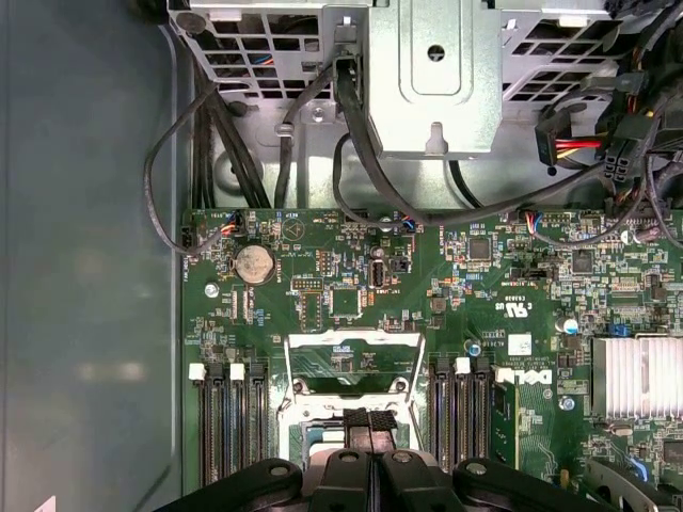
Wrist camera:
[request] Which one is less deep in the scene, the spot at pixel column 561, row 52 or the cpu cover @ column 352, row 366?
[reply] the spot at pixel column 561, row 52
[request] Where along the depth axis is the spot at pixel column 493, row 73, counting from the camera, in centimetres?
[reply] 15.1 cm
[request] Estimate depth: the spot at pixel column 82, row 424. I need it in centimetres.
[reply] 14.1 cm
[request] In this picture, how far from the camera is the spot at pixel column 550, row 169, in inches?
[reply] 9.7 in
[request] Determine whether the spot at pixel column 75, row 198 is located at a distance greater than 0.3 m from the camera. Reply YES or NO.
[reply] NO
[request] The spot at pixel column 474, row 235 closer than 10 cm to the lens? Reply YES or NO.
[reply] NO
